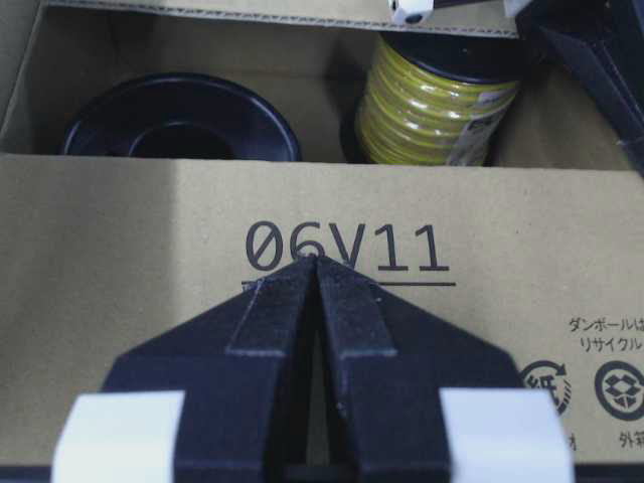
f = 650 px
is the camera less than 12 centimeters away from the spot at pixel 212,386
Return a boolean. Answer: true
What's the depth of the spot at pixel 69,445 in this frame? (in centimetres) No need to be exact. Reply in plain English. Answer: The camera depth at the spot at pixel 69,445 is 8 centimeters.
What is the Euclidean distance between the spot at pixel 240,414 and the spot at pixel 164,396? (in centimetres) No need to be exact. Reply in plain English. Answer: The distance of the spot at pixel 240,414 from the spot at pixel 164,396 is about 1 centimeter.
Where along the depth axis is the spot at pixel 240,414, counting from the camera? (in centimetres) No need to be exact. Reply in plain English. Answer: The depth of the spot at pixel 240,414 is 8 centimeters.
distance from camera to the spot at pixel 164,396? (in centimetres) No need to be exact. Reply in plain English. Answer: From the viewpoint of this photo, the spot at pixel 164,396 is 8 centimeters away.
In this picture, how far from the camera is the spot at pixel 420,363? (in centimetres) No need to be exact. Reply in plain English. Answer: The picture puts the spot at pixel 420,363 at a depth of 9 centimeters.
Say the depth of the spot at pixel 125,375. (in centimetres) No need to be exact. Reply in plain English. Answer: The depth of the spot at pixel 125,375 is 9 centimeters.
